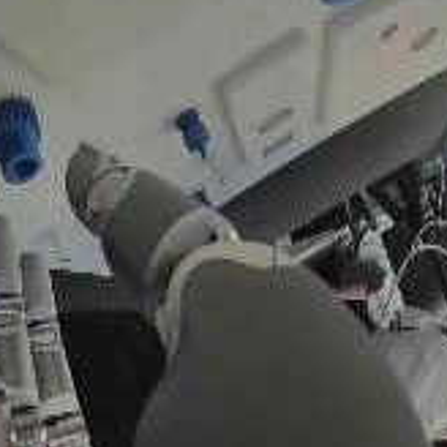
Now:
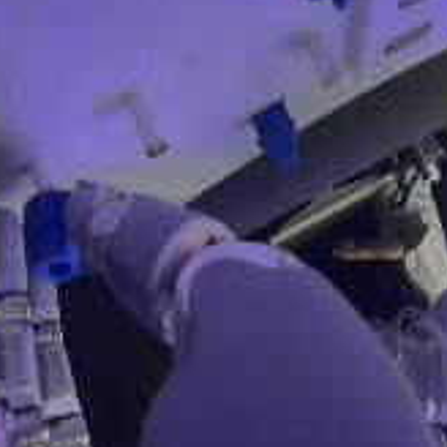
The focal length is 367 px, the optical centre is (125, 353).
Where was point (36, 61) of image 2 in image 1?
[57, 187]
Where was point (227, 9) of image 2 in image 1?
[152, 154]
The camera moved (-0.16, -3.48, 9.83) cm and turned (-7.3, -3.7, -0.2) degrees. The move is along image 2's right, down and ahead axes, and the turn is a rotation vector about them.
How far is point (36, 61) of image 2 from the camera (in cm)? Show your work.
Match in image 1: (57, 187)
Lens distortion: too large to triangulate
Estimated depth ≈ 8.1 cm
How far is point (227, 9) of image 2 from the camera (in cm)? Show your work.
Match in image 1: (152, 154)
Lens distortion: too large to triangulate
Estimated depth ≈ 8.9 cm
